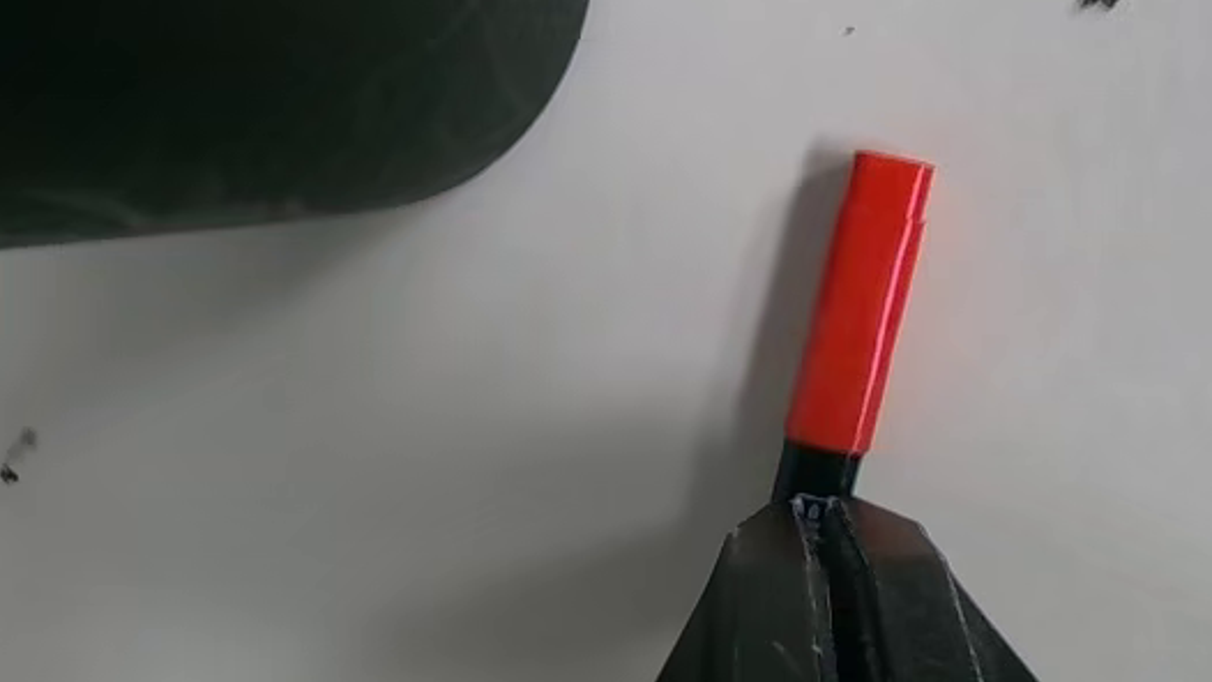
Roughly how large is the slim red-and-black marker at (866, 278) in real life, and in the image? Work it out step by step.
Real size ≈ 3.7 cm
Edges: (814, 493), (897, 157)
Apparent size = √((897 - 814)² + (493 - 157)²) = 346 px
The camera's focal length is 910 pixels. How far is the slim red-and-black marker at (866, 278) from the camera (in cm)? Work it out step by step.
Distance from the camera = focal length × real size / apparent size = 910 × 3.7 / 346 = 9.7 cm
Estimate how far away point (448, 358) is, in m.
0.110
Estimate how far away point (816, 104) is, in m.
0.097
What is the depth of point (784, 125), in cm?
9.8
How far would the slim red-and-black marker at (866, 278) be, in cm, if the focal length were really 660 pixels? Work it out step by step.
Distance from the camera = focal length × real size / apparent size = 660 × 3.7 / 346 = 7.1 cm
